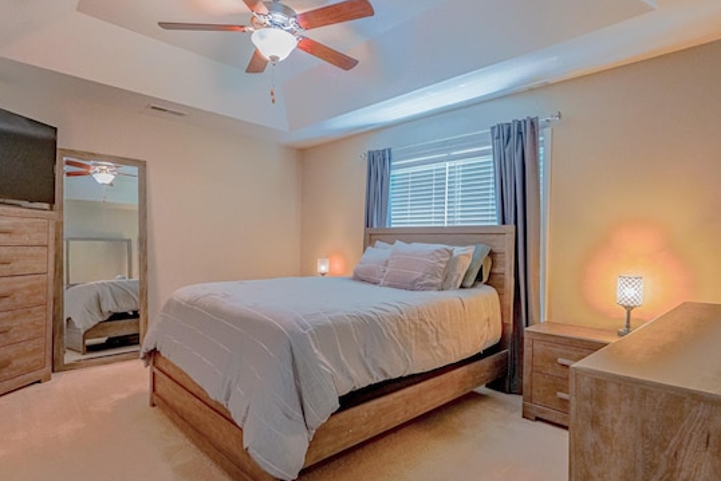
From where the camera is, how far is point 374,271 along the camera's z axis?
3.43 meters

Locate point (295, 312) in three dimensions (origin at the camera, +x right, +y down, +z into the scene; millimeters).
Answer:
(-323, 360, 1989)

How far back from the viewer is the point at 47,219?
3.25 meters

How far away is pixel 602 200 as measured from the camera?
292cm

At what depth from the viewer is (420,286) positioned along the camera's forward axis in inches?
116

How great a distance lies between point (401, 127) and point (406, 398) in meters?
2.88

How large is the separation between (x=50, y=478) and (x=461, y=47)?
3.49 metres

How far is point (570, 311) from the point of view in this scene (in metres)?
3.08

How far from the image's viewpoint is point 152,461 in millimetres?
2107

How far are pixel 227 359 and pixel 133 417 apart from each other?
1155 mm

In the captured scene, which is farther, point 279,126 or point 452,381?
point 279,126

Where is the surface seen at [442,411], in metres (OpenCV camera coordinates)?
(0.58, 1.20, 2.79)

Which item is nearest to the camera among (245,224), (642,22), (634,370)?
(634,370)

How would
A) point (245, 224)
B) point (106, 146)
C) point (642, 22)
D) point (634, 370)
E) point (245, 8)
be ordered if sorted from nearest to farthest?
point (634, 370) < point (642, 22) < point (245, 8) < point (106, 146) < point (245, 224)

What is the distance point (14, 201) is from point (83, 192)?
54 cm

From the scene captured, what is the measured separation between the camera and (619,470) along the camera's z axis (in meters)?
0.72

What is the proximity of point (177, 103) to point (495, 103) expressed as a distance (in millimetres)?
2837

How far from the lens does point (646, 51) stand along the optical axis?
2.60 m

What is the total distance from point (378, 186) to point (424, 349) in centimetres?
229

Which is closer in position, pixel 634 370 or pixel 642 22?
pixel 634 370

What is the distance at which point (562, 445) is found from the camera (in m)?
2.33

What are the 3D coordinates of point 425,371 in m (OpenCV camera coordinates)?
(0.40, 0.81, 2.46)
